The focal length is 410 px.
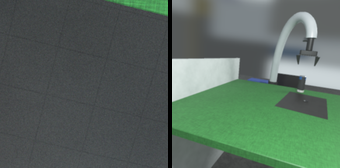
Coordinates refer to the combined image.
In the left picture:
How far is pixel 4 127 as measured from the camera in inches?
15.70

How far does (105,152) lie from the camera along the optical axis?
41.2 cm

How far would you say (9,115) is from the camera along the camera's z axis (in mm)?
397

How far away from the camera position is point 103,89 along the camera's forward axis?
0.398 m

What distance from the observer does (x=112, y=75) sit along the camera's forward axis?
396 millimetres
